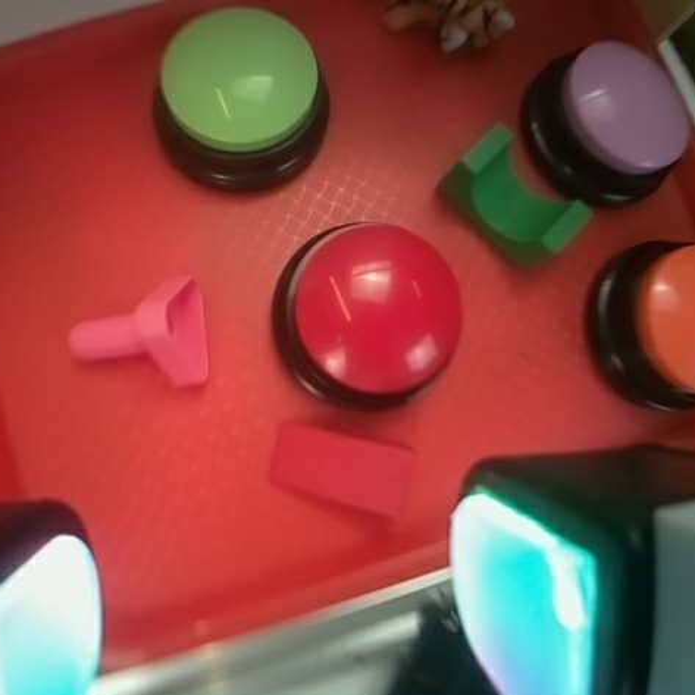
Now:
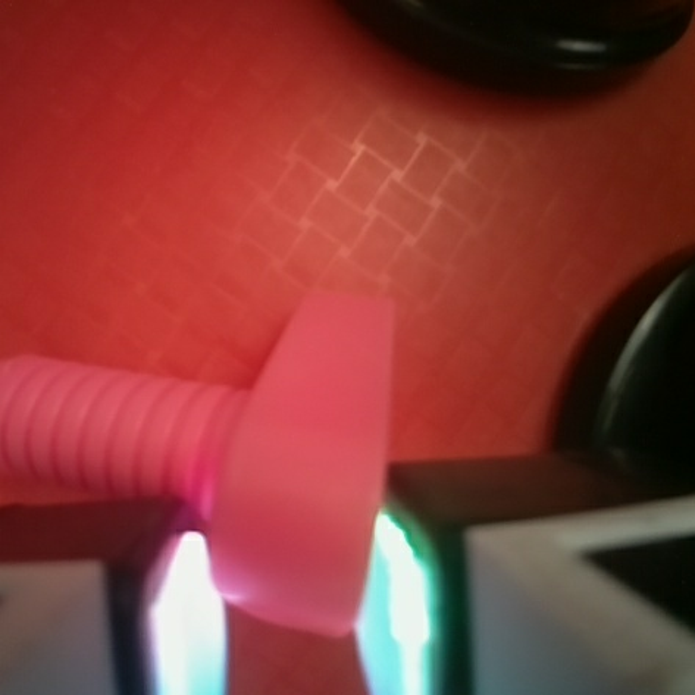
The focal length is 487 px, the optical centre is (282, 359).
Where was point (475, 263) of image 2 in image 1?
[236, 253]
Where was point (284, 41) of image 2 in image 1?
[162, 183]
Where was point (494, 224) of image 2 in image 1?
[242, 238]
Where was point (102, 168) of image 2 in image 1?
[102, 235]
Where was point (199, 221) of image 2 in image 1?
[137, 249]
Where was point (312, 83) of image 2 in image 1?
[173, 197]
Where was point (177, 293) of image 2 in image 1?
[132, 274]
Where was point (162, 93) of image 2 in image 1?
[121, 207]
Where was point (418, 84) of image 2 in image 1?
[211, 192]
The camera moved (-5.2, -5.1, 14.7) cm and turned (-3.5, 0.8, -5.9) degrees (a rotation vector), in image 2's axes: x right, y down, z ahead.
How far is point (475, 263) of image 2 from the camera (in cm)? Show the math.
In image 1: (236, 253)
Lens distortion: small
Corrected for the turn = (236, 253) rotated by (3.5, -0.8, 5.9) degrees = (241, 217)
Shift in x = 241 - 475 = -234 px
Pixels from centre = 241 - 282 = -41 px
Depth = (focal length · move right - pixels from centre · move ahead) / shift = (487 · (-5.2) - (-41) · 14.7) / (-234) = (-2532.4 - (-602.7)) / (-234) = -1929.7 / (-234) = 8.2 cm
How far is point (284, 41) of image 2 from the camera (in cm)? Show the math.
In image 1: (162, 183)
Lens distortion: too large to triangulate
Estimated depth ≈ 8.2 cm
